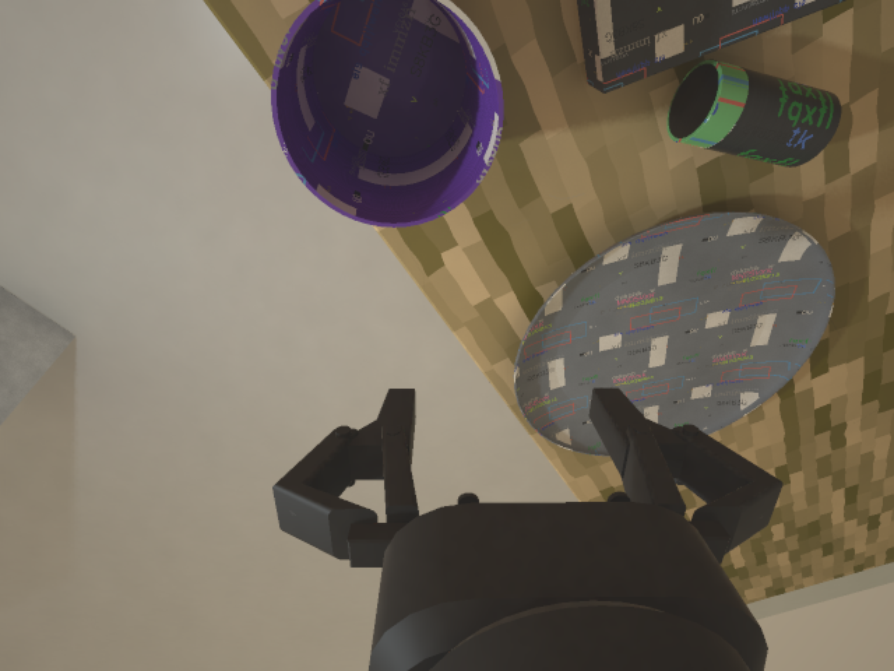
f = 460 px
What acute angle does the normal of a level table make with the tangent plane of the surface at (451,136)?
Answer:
4 deg
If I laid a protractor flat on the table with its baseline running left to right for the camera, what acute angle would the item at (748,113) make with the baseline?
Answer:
12 deg
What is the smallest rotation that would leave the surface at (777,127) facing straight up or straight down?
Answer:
0 deg
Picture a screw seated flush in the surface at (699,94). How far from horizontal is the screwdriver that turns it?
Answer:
0 deg
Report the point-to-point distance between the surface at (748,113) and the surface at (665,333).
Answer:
148 mm
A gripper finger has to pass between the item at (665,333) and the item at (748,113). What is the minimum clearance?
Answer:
25 mm
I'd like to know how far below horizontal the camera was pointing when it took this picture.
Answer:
51 deg
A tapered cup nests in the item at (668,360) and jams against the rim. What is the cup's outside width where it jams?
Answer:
203 mm
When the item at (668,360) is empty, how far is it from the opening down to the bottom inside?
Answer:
13 mm
